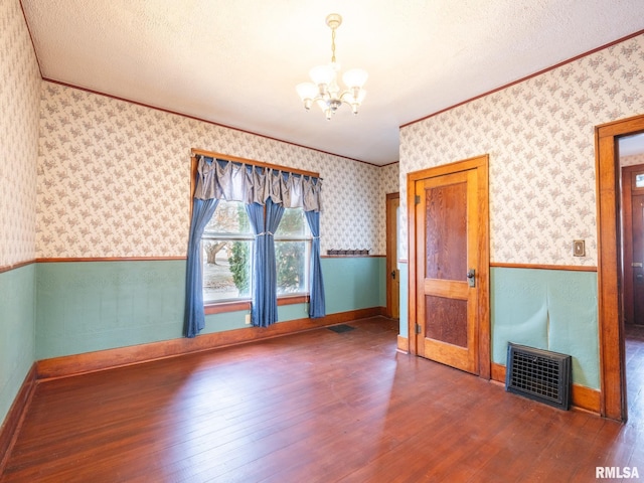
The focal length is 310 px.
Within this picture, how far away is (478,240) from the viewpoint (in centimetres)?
319

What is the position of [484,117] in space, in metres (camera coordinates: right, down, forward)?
(1.67, -1.28, 3.21)

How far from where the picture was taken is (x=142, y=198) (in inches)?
139

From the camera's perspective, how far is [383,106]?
138 inches

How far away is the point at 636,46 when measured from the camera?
2316 mm

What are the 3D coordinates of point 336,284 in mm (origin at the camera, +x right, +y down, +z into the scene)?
(248, 726, 5305)

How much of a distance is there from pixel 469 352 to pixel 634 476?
1488 millimetres

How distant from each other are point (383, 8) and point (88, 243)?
3408 mm

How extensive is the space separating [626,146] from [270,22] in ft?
17.9

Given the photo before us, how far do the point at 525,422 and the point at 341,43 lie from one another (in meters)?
3.20

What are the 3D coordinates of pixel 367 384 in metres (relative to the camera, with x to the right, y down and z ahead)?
(0.43, 1.35, 2.93)

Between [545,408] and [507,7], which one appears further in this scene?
[545,408]

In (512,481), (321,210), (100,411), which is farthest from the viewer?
(321,210)

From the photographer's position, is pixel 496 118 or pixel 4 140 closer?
pixel 4 140

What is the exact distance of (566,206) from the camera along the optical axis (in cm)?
265

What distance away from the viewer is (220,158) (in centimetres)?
405

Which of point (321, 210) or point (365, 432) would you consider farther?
point (321, 210)

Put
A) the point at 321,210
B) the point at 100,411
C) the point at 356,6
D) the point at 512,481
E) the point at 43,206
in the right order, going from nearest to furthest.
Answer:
the point at 512,481 < the point at 356,6 < the point at 100,411 < the point at 43,206 < the point at 321,210

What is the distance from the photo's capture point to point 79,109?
10.4ft

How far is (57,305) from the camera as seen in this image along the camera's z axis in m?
3.05

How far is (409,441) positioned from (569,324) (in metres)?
1.71

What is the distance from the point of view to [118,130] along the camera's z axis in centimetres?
337

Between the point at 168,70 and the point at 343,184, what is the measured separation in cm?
320
